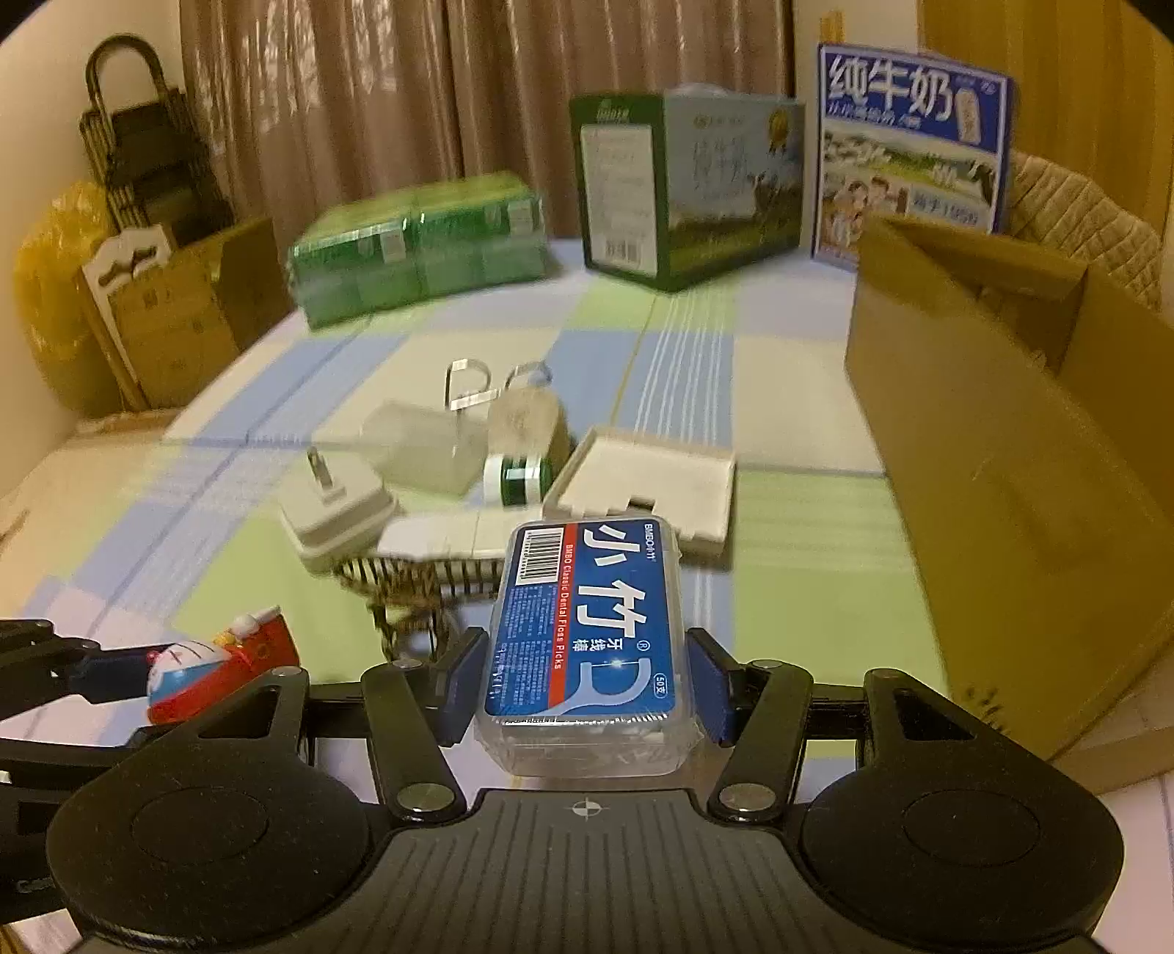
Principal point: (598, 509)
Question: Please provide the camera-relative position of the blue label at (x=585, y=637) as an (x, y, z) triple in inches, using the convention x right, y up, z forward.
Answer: (0.0, -1.2, 5.1)

